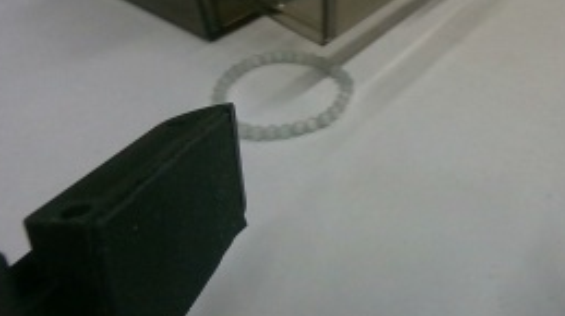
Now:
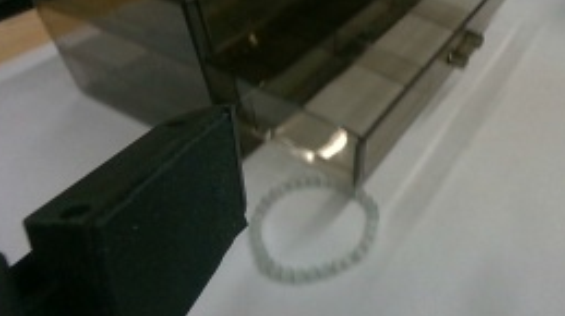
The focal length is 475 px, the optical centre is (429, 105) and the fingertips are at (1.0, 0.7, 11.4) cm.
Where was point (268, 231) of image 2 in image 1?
[234, 95]
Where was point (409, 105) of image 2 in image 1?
out of view
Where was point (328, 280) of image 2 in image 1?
[288, 139]
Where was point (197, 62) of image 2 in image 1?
out of view
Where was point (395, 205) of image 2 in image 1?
[373, 84]
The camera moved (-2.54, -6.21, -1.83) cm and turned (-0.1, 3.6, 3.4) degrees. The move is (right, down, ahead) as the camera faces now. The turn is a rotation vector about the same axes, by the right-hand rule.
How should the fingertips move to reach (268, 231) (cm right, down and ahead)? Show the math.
In image 1: (234, 95)
Lens distortion: small
Without the rotation = (234, 95) rotated by (0.1, -3.6, -3.4) degrees = (198, 107)
Parallax in y = 107 - 231 = -124 px
Pixels from centre = 107 - 105 = 2 px
Depth = (focal length * move down - pixels from centre * move ahead) / parallax = (475 * (-6.21) - 2 * (-1.83)) / (-124) = (-2949.75 - (-3.66)) / (-124) = -2946.09 / (-124) = 23.8 cm
Right of the camera = (x - centre x) * depth / focal length = (268 - 429) * 23.8 / 475 = -8.1 cm
Down from the camera = (y - centre y) * depth / focal length = (231 - 105) * 23.8 / 475 = 6.3 cm
From the fingertips = (right, down, depth) - fingertips = (-8.1, 6.3, 23.8) - (1.0, 0.7, 11.4) = (-9.1, 5.6, 12.4) cm
Would closing now pinch that exact spot? no
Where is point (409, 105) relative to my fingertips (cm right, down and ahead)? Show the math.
In image 1: out of view, so can't triangulate
Estimated depth ~ 24.9 cm
Right of the camera = (x - centre x) * depth / focal length = (409 - 429) * 24.9 / 475 = -1.0 cm
Down from the camera = (y - centre y) * depth / focal length = (105 - 105) * 24.9 / 475 = 0.0 cm
From the fingertips = (right, down, depth) - fingertips = (-1.0, 0.0, 24.9) - (1.0, 0.7, 11.4) = (-2.0, -0.7, 13.5) cm
Would closing now pinch that exact spot? no
